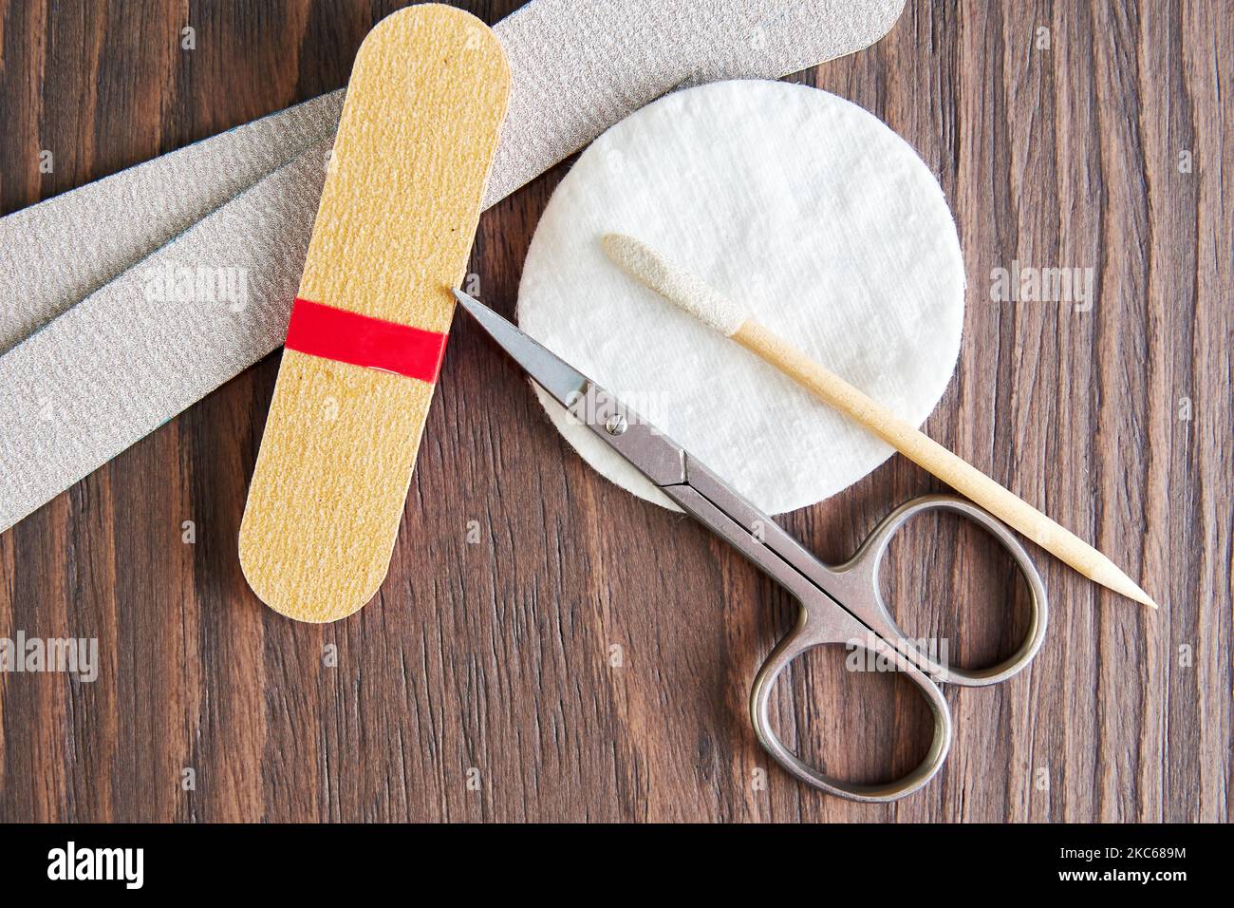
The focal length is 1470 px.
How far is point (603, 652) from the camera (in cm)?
20.0
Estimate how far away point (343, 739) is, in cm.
20.1
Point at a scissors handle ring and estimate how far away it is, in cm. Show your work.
Position in the image: (817, 775)
Edges: (756, 683), (941, 767)
Size in pixels = sqrt((941 - 756)^2 + (767 - 683)^2) = 203 px
True size ≈ 2.6 cm
Distance = focal length * true size / size in pixels = 1470 * 2.6 / 203 = 18.8 cm
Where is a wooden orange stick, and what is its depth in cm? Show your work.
Position in the image: (863, 411)
Edges: (604, 237), (1155, 604)
Size in pixels = sqrt((1155 - 604)^2 + (604 - 237)^2) = 662 px
True size ≈ 8.6 cm
Distance = focal length * true size / size in pixels = 1470 * 8.6 / 662 = 19.1 cm
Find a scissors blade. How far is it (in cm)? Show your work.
Position in the image: (585, 399)
Edges: (455, 293), (683, 481)
Size in pixels = sqrt((683 - 455)^2 + (481 - 293)^2) = 296 px
True size ≈ 3.8 cm
Distance = focal length * true size / size in pixels = 1470 * 3.8 / 296 = 18.9 cm
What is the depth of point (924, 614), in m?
0.198
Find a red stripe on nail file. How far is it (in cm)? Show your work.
Position in the image: (364, 340)
Edges: (289, 323), (440, 360)
Size in pixels = sqrt((440 - 289)^2 + (360 - 323)^2) = 155 px
True size ≈ 2.0 cm
Distance = focal length * true size / size in pixels = 1470 * 2.0 / 155 = 19.0 cm
